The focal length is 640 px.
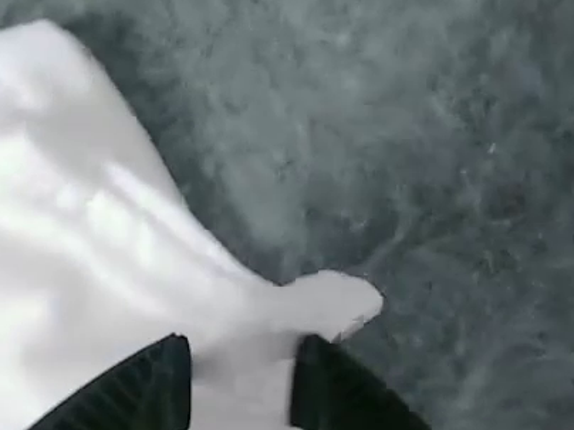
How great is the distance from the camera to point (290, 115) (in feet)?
0.53

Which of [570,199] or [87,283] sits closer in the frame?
[87,283]

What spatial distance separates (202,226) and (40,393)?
5.8 centimetres

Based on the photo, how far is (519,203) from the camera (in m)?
0.17

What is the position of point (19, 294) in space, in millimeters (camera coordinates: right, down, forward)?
(-64, 19, 148)

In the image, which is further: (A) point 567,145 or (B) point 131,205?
(A) point 567,145

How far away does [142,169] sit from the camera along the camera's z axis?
6.04 inches

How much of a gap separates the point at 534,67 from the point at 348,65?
0.05m

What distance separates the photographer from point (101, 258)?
0.490 feet

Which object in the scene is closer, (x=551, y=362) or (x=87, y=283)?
(x=87, y=283)

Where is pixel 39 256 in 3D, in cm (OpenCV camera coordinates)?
(-5.8, 1.0, 14.7)

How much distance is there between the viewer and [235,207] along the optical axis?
0.541 ft

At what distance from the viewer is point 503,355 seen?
0.18m

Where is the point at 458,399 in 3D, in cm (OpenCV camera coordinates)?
(4.9, 5.3, 18.6)

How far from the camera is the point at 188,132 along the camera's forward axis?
15.9 cm

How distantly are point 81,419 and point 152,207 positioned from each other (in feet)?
0.20

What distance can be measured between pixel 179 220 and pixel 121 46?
44 mm

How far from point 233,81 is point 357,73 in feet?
0.10

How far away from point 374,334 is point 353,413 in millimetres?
73

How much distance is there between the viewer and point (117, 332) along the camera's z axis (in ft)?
0.50

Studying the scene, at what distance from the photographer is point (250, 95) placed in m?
0.16
